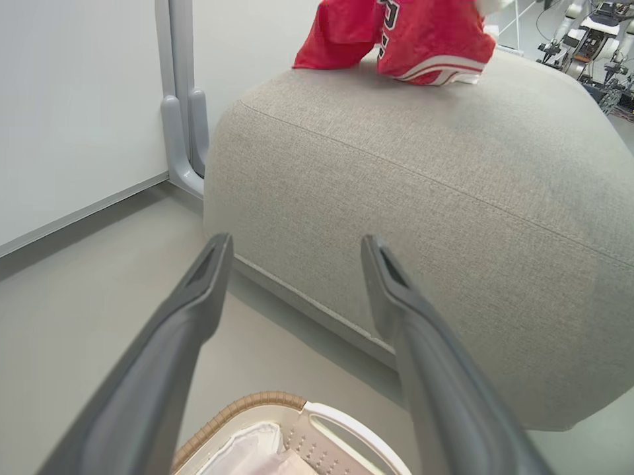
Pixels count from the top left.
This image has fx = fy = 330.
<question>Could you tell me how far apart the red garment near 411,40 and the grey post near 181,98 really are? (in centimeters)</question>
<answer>About 45.9 cm.</answer>
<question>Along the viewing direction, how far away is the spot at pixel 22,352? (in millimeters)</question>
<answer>Roughly 411 mm.</answer>
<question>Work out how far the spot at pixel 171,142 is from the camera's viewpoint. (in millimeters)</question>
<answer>Approximately 639 mm.</answer>
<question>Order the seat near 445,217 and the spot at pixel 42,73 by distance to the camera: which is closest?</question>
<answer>It looks like the seat near 445,217 is nearer.</answer>
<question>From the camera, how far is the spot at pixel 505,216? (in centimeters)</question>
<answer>It's 30.8 cm away.</answer>
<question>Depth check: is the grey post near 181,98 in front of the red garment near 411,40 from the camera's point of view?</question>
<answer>no</answer>
